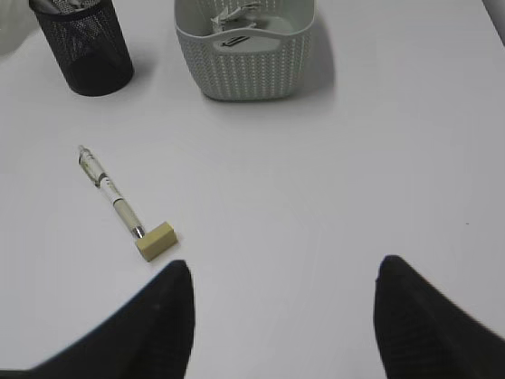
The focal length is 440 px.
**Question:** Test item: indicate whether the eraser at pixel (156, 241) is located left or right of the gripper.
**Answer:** Left

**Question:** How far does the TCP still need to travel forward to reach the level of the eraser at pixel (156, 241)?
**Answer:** 226 millimeters

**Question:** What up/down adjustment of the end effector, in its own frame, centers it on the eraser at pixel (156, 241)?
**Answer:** 111 millimeters down

